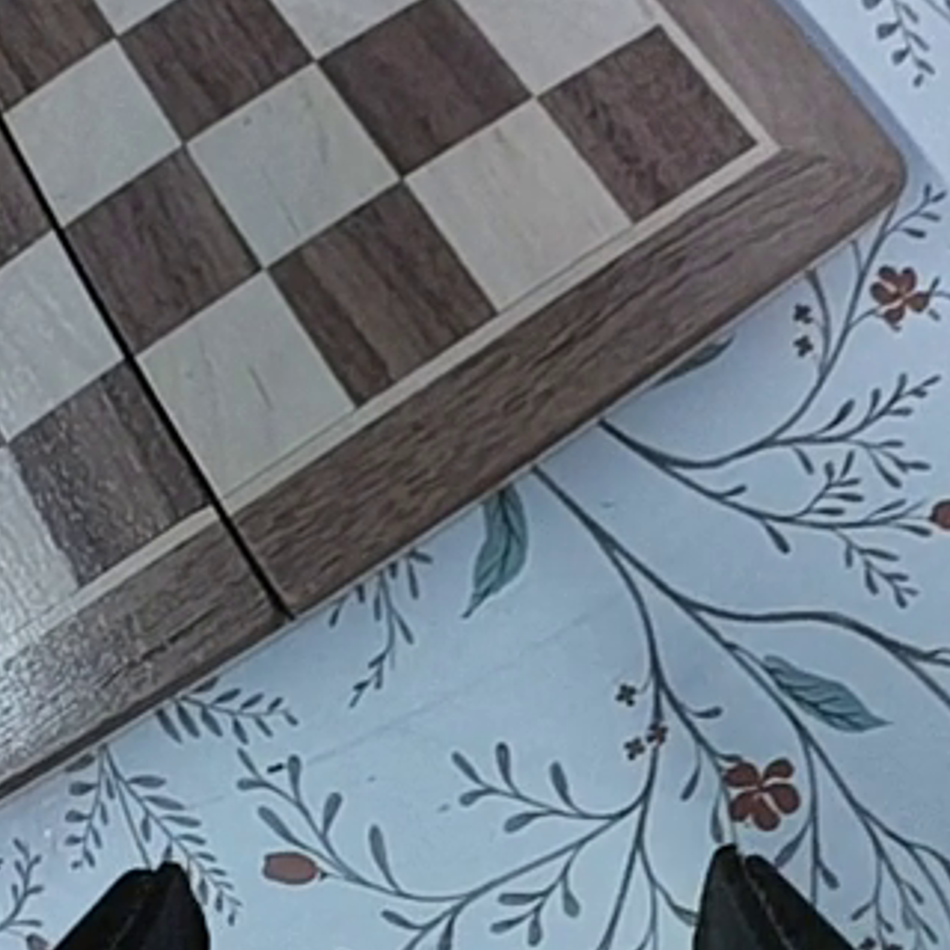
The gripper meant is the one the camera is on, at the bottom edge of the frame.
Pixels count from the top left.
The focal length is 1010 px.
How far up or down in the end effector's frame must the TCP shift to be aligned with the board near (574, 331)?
2.3 cm up

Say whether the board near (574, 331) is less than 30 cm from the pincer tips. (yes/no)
Yes

